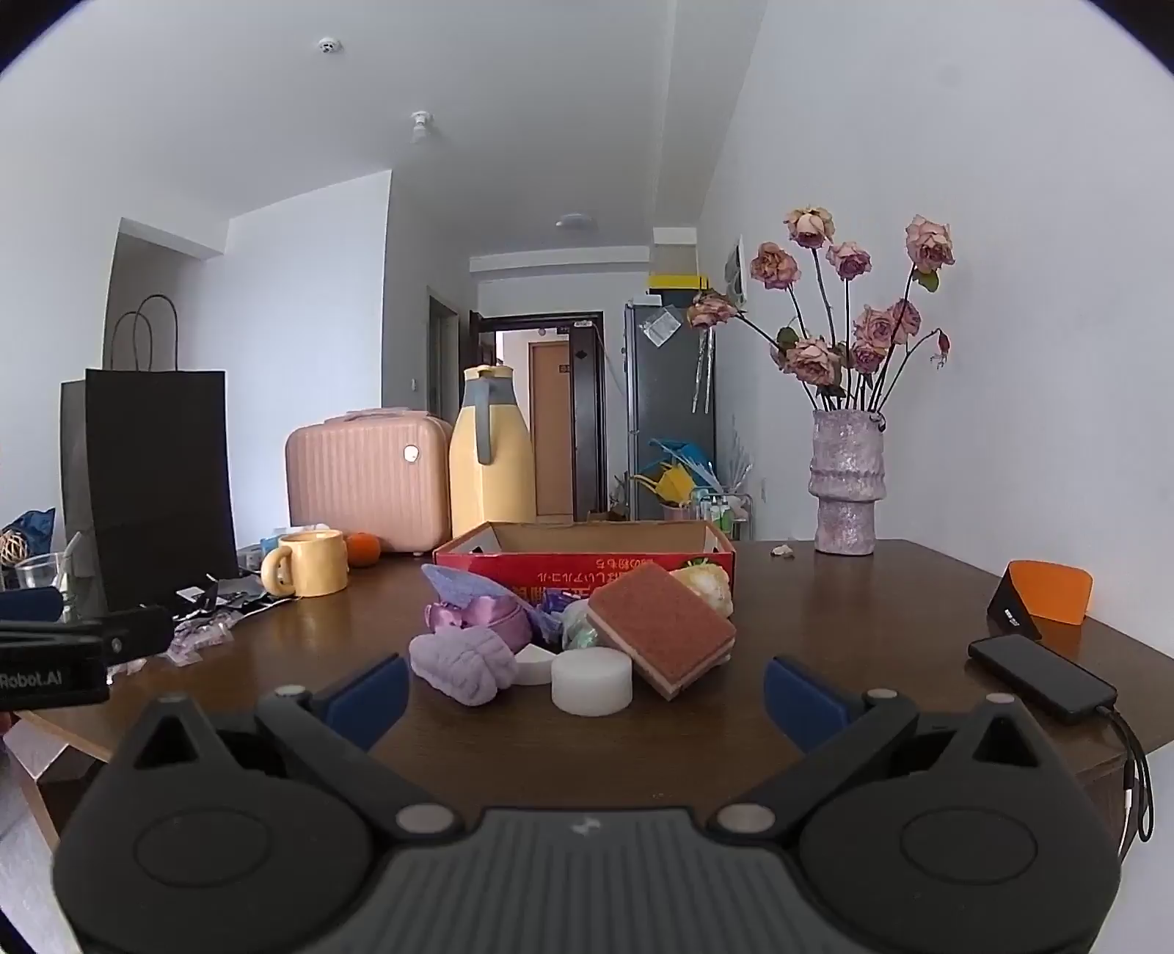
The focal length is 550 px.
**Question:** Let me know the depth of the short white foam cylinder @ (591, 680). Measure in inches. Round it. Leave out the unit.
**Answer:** 15

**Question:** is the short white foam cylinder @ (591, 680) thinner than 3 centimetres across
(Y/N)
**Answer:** N

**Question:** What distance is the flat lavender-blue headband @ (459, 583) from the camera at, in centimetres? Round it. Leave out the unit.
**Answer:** 49

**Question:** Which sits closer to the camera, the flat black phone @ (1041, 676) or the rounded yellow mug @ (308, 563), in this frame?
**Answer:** flat black phone

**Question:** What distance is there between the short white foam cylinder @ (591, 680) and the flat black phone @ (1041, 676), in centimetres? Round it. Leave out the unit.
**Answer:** 37

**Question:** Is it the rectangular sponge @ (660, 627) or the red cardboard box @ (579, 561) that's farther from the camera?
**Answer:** red cardboard box

